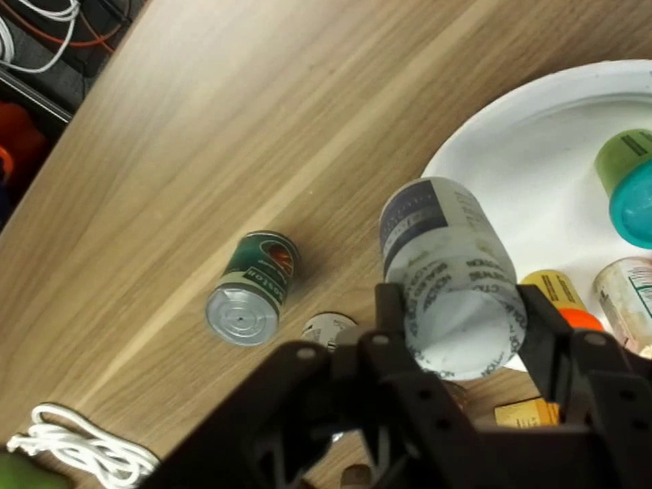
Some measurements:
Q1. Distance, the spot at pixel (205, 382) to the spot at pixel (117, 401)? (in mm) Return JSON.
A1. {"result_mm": 96}

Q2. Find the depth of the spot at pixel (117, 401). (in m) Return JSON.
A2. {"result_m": 0.472}

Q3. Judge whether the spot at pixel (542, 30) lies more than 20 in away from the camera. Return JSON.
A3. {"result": false}

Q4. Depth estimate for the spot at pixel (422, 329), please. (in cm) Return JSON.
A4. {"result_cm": 14.7}

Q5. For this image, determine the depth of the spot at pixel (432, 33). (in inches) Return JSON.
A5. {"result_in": 10.1}

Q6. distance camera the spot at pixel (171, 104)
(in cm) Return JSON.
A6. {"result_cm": 30.4}

